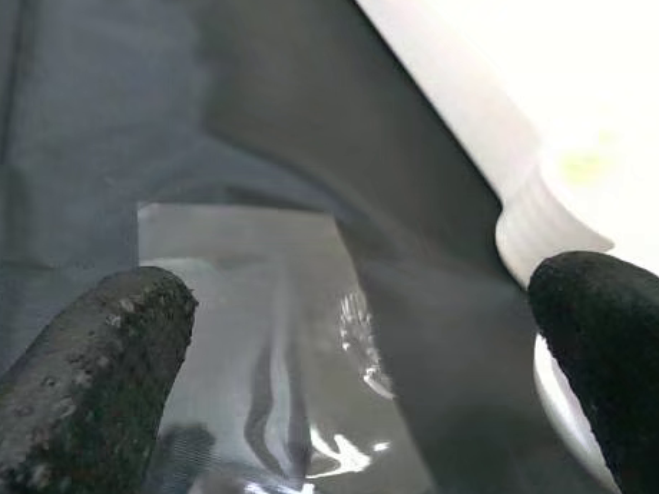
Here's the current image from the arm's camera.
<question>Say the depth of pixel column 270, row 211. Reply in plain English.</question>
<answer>About 0.193m from the camera.</answer>
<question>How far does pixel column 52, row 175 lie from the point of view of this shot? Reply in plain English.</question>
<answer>I'd say 0.172m.</answer>
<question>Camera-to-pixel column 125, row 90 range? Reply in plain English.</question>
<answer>0.207m, roughly.</answer>
